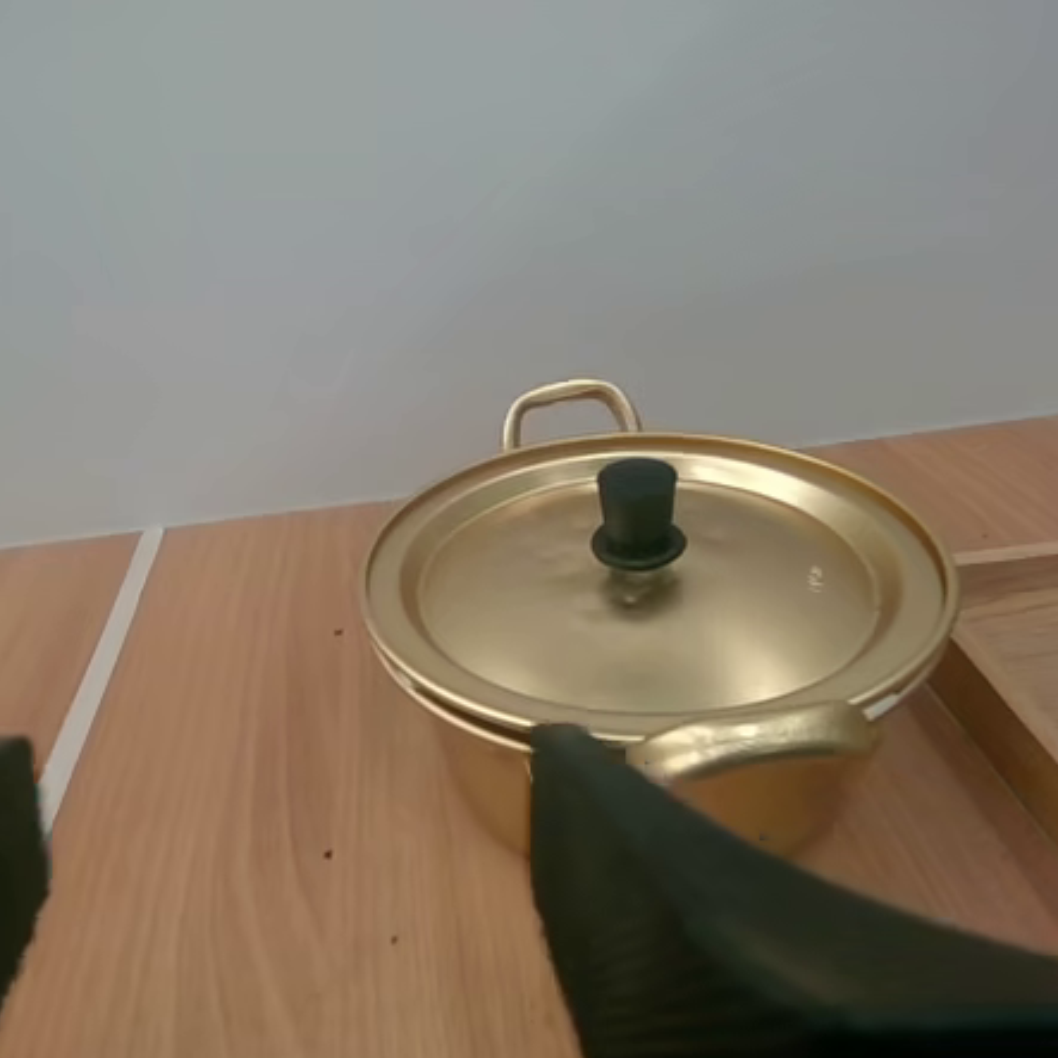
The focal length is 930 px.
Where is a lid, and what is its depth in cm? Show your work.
Pixel: (624, 586)
Opposite edges: (406, 504), (911, 685)
Apparent size = √((911 − 406)² + (685 − 504)²) = 536 px
True size ≈ 16.6 cm
Distance = focal length × true size / apparent size = 930 × 16.6 / 536 = 28.8 cm
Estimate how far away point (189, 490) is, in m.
0.496
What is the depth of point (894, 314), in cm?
44.5
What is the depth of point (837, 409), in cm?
47.0
